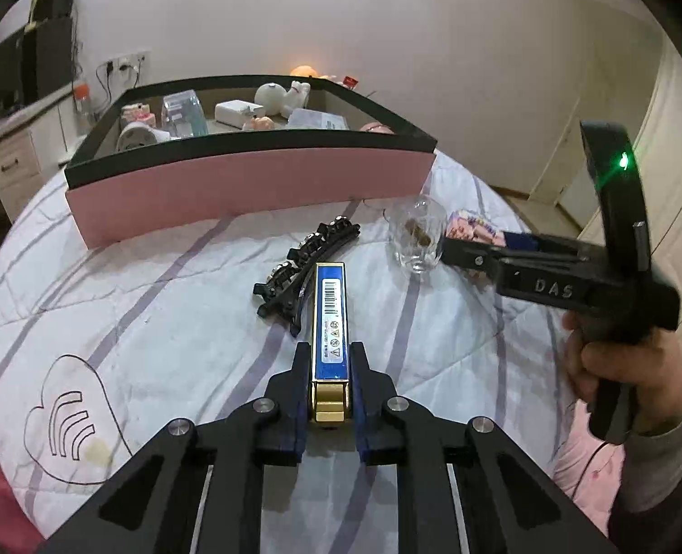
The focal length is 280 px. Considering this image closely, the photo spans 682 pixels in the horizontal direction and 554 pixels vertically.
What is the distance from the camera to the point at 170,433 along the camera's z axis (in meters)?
0.058

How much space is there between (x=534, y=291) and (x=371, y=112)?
254mm

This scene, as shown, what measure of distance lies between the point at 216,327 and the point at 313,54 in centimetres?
146.3

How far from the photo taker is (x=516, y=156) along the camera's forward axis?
203.2 cm

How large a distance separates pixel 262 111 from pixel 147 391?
1.007 ft

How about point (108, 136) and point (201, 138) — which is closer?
point (201, 138)

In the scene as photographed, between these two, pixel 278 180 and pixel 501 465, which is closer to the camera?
pixel 501 465

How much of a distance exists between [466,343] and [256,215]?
15.4 cm

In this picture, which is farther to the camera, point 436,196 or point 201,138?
point 436,196

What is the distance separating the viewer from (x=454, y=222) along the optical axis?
19.0 centimetres

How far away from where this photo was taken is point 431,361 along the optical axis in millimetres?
132

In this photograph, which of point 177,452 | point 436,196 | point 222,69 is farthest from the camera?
point 222,69

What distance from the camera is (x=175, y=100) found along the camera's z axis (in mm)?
181

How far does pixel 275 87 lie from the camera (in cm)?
28.0

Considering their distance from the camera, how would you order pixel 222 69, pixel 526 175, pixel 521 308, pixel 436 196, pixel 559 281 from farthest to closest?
pixel 526 175 > pixel 222 69 > pixel 436 196 > pixel 521 308 > pixel 559 281

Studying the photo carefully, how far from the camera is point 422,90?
1.372 m

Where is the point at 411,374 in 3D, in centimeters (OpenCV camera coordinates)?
(3.4, 4.6, 12.5)

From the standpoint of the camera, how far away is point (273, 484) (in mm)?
79

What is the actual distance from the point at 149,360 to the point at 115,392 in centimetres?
2.3

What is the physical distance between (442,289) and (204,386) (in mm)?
146

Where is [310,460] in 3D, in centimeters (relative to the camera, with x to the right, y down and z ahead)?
(-1.1, 7.0, 8.9)

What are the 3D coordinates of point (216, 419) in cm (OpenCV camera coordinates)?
(-4.7, 5.5, 9.0)

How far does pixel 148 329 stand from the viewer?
10.6 cm
